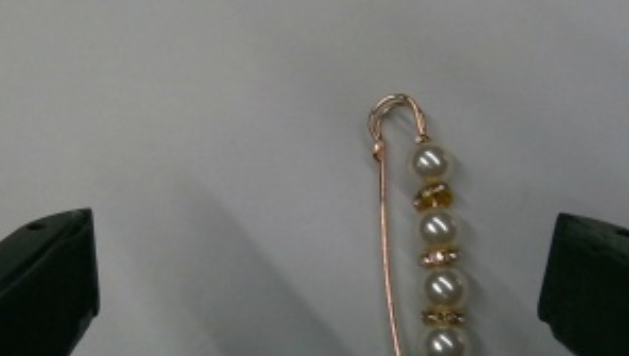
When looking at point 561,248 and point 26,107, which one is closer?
point 561,248

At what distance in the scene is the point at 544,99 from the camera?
0.127 m

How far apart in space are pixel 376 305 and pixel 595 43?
0.091m

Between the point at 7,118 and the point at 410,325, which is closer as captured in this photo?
the point at 410,325

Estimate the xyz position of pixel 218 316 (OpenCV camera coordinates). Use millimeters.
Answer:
(-25, 36, 119)

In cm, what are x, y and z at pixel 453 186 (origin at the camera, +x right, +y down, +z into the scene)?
(3.5, 0.2, 12.3)

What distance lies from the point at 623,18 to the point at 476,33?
0.121 feet

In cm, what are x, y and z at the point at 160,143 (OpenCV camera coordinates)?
(-4.6, -1.0, 13.6)

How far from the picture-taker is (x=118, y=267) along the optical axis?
0.411ft

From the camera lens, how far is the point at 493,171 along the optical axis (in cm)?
12.3

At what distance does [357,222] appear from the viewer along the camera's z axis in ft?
0.402

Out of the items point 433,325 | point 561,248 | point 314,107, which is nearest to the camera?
point 561,248

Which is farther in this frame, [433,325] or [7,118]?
[7,118]

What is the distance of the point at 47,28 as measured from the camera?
0.154 metres

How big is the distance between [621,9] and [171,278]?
0.141m

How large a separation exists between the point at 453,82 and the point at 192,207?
0.262 ft

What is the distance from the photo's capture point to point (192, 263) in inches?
4.87

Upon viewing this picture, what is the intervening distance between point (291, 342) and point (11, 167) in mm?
104

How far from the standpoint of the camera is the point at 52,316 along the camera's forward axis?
0.060 m

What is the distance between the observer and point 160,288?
4.82 inches

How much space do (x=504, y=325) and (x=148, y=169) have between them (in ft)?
0.337

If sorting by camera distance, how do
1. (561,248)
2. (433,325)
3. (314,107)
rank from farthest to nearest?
(314,107) → (433,325) → (561,248)

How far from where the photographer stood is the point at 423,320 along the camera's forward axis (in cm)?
11.4
